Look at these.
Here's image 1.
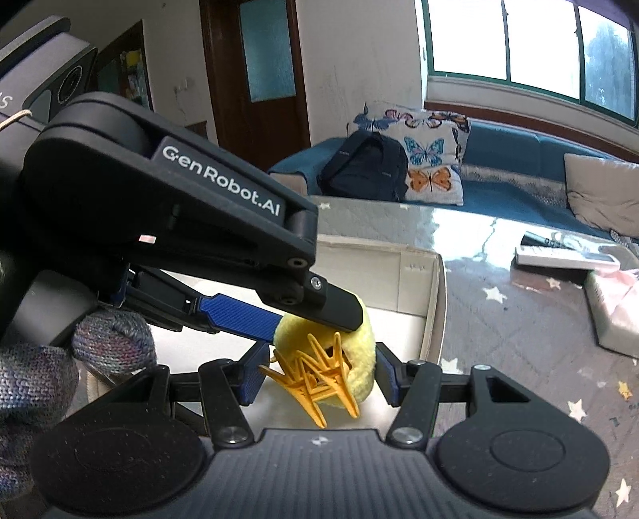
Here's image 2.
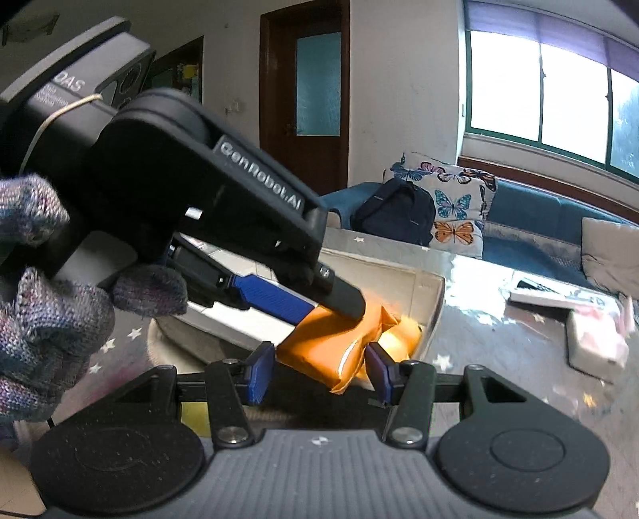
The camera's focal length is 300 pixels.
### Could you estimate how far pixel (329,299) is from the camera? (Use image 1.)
123 millimeters

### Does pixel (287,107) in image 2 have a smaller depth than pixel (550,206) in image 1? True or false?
false

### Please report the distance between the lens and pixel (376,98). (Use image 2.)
1777 millimeters

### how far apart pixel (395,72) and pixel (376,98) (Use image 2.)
242 millimeters

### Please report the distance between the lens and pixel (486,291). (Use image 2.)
440 millimeters

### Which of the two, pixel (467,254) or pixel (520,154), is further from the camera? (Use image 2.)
pixel (520,154)

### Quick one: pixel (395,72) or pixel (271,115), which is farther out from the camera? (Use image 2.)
pixel (271,115)

